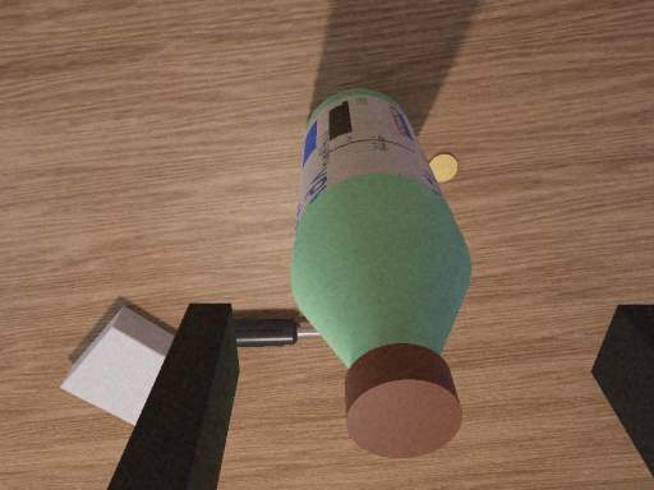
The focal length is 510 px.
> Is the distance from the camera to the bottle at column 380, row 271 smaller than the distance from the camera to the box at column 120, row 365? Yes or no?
Yes
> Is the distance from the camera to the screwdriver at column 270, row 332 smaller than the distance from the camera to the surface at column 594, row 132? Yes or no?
No
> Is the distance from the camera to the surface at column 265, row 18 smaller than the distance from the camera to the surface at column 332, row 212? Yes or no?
No
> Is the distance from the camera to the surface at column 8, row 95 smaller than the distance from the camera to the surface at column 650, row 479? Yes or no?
Yes
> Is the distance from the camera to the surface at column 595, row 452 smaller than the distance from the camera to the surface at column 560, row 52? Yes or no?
No
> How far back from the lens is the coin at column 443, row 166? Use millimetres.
318 mm
